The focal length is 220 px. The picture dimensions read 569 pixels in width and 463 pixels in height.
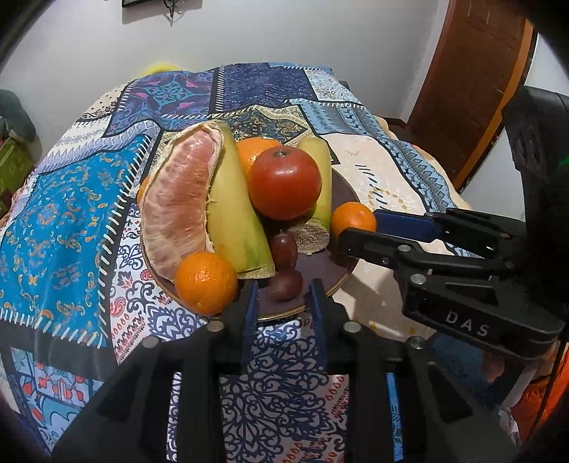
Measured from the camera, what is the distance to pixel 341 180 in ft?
0.690

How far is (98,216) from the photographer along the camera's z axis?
17.0cm

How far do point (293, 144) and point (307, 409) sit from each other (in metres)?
0.282

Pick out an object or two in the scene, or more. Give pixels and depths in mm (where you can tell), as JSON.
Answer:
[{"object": "dark plum", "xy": [281, 283], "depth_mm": 136}, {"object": "brown plate", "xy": [341, 199]}]

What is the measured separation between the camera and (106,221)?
0.152 metres

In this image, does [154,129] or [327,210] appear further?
[154,129]

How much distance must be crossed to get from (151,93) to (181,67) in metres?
0.844

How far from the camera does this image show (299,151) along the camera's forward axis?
13.1 cm

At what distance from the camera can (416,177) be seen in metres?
0.265

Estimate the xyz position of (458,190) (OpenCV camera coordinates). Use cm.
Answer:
(104.2, -23.7, 99.0)

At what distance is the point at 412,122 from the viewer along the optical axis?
1673mm

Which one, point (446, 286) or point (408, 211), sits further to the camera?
point (408, 211)

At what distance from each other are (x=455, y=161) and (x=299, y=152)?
6.470 feet

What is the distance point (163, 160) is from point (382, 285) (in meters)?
0.185

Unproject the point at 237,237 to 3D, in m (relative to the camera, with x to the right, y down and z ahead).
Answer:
(-0.029, 0.005, 0.130)

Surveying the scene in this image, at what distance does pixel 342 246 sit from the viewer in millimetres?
140

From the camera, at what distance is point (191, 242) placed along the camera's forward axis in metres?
0.126

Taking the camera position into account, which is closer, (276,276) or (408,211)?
(276,276)
